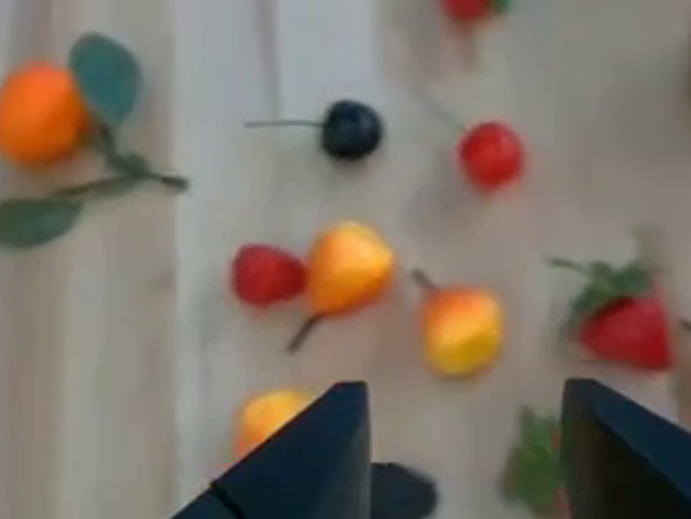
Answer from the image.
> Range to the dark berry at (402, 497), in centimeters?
Roughly 27.0 cm.
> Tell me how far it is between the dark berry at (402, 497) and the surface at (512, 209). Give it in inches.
Roughly 4.7 in.
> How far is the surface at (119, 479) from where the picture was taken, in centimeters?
Roughly 30.4 cm.
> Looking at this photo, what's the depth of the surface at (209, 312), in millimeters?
Roughly 325 mm.
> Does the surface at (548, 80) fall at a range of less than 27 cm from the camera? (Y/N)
N.
